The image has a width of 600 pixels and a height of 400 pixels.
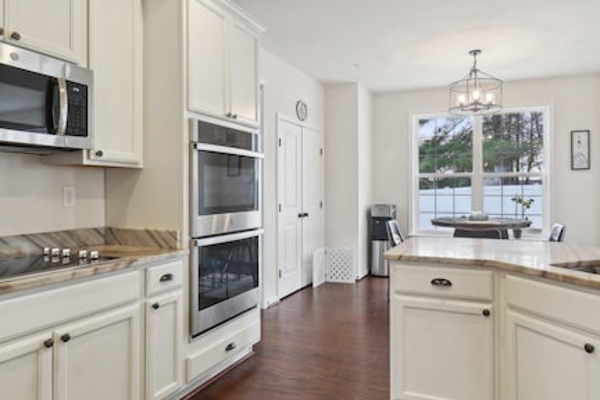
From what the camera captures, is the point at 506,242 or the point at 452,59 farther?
the point at 452,59

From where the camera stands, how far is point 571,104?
16.9 ft

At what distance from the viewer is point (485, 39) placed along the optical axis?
156 inches

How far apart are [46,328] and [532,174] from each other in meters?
5.65

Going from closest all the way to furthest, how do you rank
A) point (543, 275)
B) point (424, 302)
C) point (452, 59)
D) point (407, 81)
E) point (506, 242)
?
point (543, 275) < point (424, 302) < point (506, 242) < point (452, 59) < point (407, 81)

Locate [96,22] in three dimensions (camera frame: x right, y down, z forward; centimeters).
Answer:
(-106, -93, 227)

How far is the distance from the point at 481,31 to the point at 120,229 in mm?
3471

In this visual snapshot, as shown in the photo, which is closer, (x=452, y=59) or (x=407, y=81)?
(x=452, y=59)

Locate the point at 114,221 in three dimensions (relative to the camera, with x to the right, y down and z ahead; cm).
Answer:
(-112, 13, 263)

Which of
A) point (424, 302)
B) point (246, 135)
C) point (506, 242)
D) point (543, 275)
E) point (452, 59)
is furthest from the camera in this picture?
point (452, 59)

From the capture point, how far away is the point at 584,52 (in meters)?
4.25

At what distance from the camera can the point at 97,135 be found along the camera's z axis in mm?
2263

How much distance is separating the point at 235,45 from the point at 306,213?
2.68 metres

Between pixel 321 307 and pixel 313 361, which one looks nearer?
pixel 313 361

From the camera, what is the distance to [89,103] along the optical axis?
7.22ft

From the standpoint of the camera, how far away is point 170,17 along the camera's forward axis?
2462 mm

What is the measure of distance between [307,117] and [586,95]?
142 inches

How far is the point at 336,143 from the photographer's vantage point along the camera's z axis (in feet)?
18.7

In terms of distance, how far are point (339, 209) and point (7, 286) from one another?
4419 millimetres

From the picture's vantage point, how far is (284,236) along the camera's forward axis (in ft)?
15.4

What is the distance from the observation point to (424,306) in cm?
205

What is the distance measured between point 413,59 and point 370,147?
1766 millimetres

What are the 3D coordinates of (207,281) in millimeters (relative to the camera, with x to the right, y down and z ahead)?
(-546, 489, 2552)
